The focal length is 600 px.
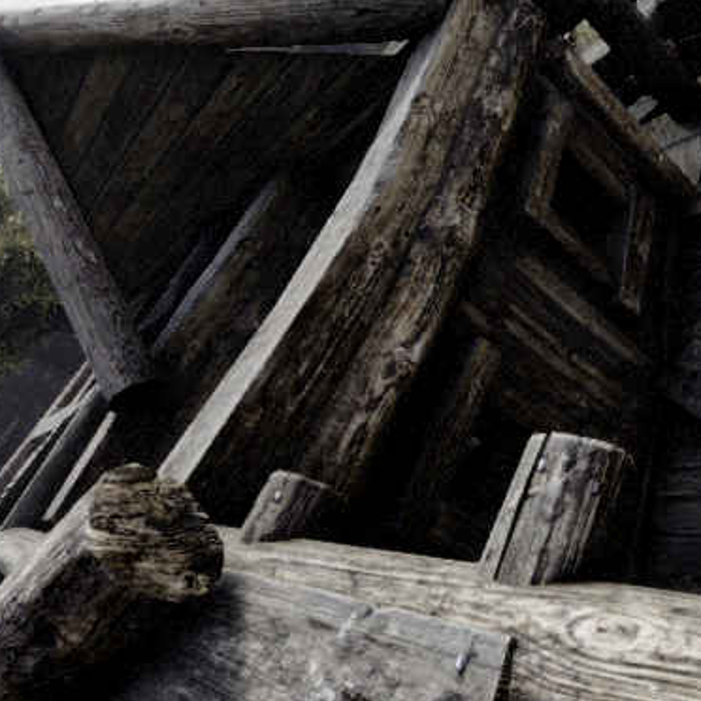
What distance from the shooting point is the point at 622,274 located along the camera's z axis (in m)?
4.67

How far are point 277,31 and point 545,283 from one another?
9.99 feet

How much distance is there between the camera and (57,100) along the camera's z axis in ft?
23.7

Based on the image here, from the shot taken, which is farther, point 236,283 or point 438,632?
point 236,283

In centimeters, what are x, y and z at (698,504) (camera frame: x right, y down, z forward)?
(242, 107, 402)

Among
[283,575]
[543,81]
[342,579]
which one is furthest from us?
[543,81]

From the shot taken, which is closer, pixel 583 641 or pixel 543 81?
pixel 583 641

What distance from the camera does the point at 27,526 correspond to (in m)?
5.77

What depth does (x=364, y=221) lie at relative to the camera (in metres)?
3.43

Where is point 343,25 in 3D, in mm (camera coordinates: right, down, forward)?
(-40, -2531, 4853)

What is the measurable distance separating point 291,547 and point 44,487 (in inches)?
191

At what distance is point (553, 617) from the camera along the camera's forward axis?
1.22 meters

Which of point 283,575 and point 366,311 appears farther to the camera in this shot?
point 366,311

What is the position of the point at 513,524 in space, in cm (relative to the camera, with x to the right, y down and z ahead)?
(41, 44, 148)

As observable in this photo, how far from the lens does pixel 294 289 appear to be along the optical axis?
336cm

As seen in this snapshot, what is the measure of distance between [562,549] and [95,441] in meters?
4.36

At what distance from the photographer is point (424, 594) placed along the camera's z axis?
1461 mm

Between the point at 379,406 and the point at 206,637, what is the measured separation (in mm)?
1549

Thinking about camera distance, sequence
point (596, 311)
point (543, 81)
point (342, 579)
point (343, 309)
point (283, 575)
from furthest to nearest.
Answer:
point (543, 81), point (596, 311), point (343, 309), point (283, 575), point (342, 579)

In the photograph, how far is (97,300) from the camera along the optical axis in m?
5.03

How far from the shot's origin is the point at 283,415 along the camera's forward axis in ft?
9.42

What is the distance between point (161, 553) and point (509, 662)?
3.33ft

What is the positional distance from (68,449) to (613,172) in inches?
225
